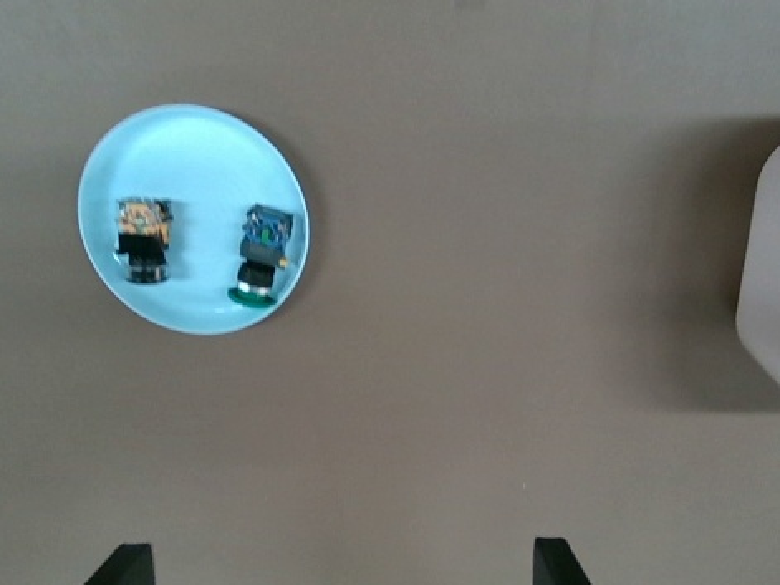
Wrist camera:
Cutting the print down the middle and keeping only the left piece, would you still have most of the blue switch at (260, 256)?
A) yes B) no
A
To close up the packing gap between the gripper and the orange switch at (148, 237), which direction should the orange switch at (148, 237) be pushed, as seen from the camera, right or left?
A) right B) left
A
